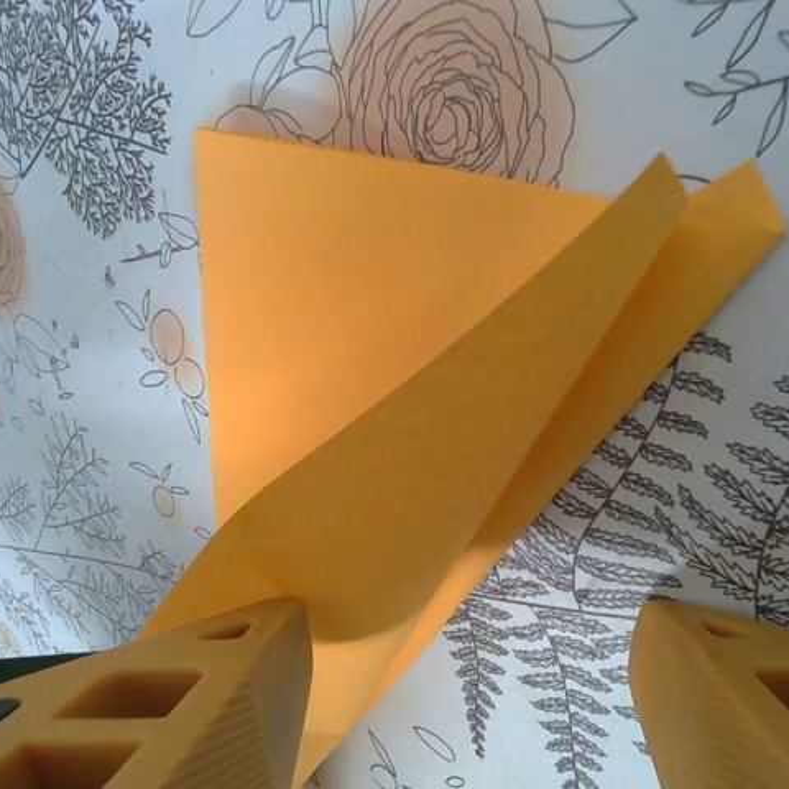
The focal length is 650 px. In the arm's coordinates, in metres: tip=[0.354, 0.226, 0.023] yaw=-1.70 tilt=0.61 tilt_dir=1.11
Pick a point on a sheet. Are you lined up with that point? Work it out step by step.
Sheet: pixel (390, 311)
Going straight down, the gripper lands at: (518, 592)
Offset right in the image ≈ -0.021 m
Offset up in the image ≈ 0.044 m
Image right, in the arm's axes = (cos(yaw), sin(yaw)) = (cos(-1.70), sin(-1.70)) = (-0.129, -0.992)
Image up, in the arm's axes = (-sin(yaw), cos(yaw)) = (0.992, -0.129)
Move = offset right · image right + offset up · image up = -0.021 · (-0.129, -0.992) + 0.044 · (0.992, -0.129) = (0.046, 0.015) m
New position = tip + move = (0.354, 0.226) + (0.046, 0.015) = (0.400, 0.241) m
Length of the move = √(0.046² + 0.015²) = 0.048 m
Lined up (within 0.02 m)? 0.048 ≥ 0.02, so no
